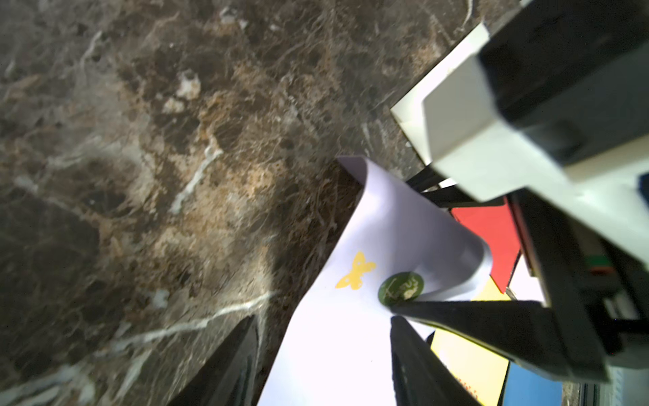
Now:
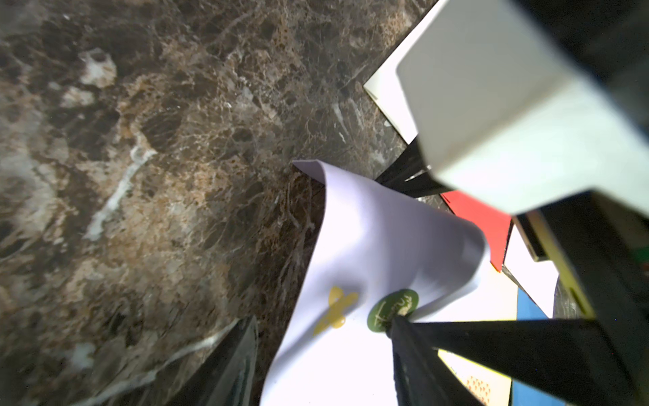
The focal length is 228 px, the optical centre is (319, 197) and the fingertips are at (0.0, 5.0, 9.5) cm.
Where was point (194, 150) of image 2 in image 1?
[249, 153]
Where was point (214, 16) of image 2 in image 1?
[274, 46]
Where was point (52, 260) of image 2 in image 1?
[147, 224]
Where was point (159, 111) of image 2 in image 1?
[227, 120]
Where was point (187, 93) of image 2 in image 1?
[248, 107]
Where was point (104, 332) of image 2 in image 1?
[176, 283]
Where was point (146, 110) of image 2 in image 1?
[218, 119]
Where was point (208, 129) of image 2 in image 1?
[261, 137]
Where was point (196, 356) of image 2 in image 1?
[236, 314]
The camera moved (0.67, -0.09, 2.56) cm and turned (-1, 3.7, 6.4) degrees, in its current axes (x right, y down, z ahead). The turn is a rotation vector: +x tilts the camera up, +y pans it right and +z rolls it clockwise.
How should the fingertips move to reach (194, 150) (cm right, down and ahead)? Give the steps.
In image 1: (249, 153)
Lens distortion: small
With the camera's turn undone = (249, 153) rotated by (1, -3.7, -6.4) degrees = (227, 157)
Parallax in x = 227 - 194 = 33 px
Pixels from centre = 227 - 319 = -92 px
Depth = (focal length × move right - pixels from centre × move ahead) / parallax = (228 × 0.67 - (-92) × 2.56) / 33 = (152.76 - (-235.52)) / 33 = 388.28 / 33 = 11.8 cm
Right of the camera = (x - centre x) × depth / focal length = (194 - 319) × 11.8 / 228 = -6.5 cm
Down from the camera = (y - centre y) × depth / focal length = (150 - 197) × 11.8 / 228 = -2.4 cm
Offset = (right, down, depth) - fingertips = (-6.5, -2.4, 11.8) - (0.0, 5.0, 9.5) = (-6.5, -7.4, 2.3) cm
Between the fingers? no
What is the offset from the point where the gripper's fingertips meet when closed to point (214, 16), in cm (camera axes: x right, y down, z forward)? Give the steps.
In image 1: (274, 46)
Lens distortion: small
With the camera's turn undone = (274, 46) rotated by (1, -3.7, -6.4) degrees = (240, 44)
Parallax in y = 44 - 16 = 28 px
Pixels from centre = 44 - 197 = -153 px
Depth = (focal length × move down - pixels from centre × move ahead) / parallax = (228 × (-0.09) - (-153) × 2.56) / 28 = (-20.52 - (-391.68)) / 28 = 371.16 / 28 = 13.3 cm
Right of the camera ≈ -6.1 cm
Down from the camera ≈ -9.9 cm
Offset = (right, down, depth) - fingertips = (-6.1, -9.9, 13.3) - (0.0, 5.0, 9.5) = (-6.1, -14.9, 3.8) cm
Between the fingers? no
